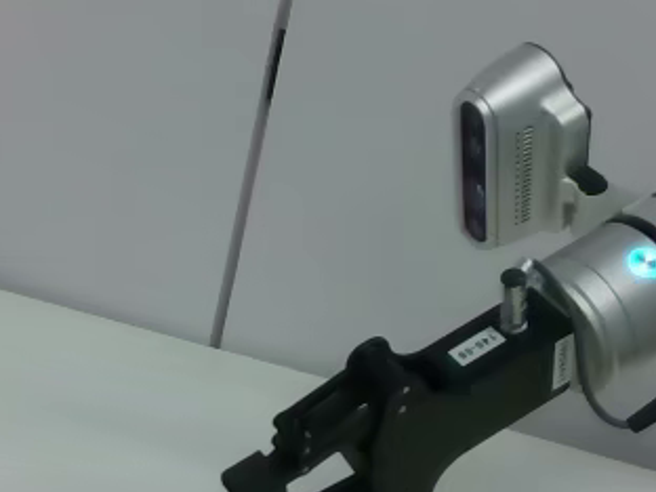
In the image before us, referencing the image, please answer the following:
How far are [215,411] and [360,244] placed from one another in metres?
0.153

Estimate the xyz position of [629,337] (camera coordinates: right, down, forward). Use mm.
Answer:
(116, 36, 515)

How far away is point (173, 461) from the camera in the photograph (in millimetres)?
614

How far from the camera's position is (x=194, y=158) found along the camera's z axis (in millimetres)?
802

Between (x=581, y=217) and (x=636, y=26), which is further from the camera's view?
(x=636, y=26)

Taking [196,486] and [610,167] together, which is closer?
[196,486]

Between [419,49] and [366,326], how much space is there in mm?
171

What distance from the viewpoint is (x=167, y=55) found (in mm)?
792

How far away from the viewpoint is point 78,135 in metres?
0.816

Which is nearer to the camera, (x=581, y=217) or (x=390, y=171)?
(x=581, y=217)

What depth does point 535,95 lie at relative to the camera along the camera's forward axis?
1.717 ft

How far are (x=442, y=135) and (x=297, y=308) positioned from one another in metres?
0.141

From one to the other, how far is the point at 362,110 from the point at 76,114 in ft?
0.606

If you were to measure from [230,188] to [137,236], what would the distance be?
72 millimetres

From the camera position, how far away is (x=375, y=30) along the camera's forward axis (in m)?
0.760

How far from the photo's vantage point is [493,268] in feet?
2.547

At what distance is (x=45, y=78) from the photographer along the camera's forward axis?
81.3 cm

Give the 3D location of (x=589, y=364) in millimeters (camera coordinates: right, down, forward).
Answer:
(103, 47, 520)

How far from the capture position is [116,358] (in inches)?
29.62

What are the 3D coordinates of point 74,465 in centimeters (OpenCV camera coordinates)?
(-11.8, 10.3, 58.4)

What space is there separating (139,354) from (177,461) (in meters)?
0.167
